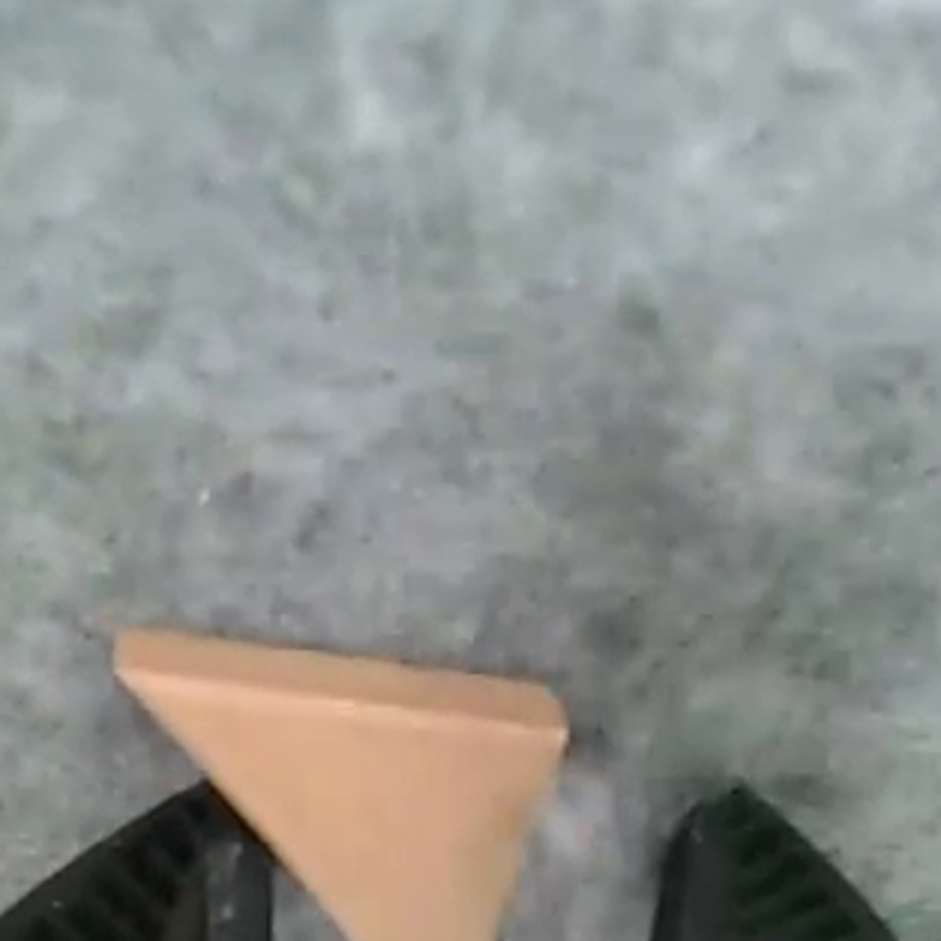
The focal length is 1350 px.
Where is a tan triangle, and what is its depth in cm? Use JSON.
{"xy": [373, 780], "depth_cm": 11.0}
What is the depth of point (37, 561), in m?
0.108
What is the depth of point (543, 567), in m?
0.107
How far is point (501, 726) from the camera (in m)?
0.108
